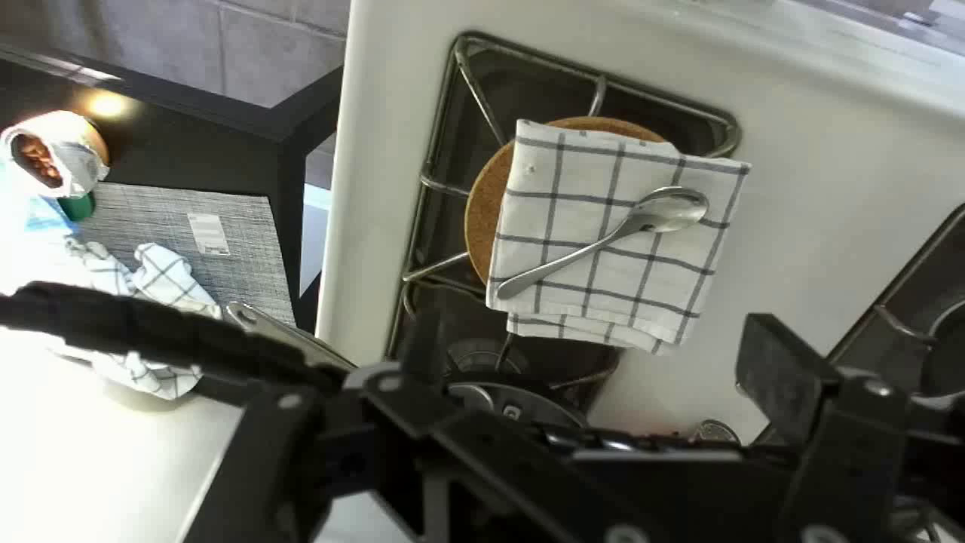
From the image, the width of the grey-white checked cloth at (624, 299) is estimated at 155 mm.
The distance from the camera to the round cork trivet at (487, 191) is 407 mm.
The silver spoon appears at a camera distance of 356 mm.
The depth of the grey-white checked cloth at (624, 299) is 420 mm.
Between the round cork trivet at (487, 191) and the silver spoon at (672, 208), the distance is 130 mm.
